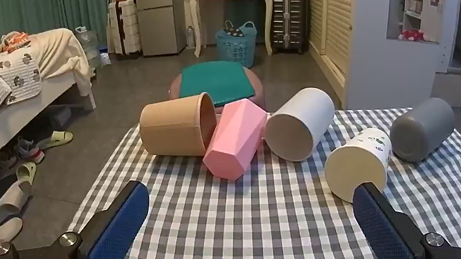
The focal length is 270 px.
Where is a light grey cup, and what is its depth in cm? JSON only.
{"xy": [299, 123], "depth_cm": 31.2}
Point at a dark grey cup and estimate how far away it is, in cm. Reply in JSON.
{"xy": [423, 128], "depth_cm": 28.7}
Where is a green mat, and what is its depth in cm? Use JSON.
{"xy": [217, 83], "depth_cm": 69.4}
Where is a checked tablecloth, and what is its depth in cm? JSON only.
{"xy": [243, 246], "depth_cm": 22.9}
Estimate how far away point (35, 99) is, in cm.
101.1
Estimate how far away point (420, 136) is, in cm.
28.7
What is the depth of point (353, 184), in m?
0.263
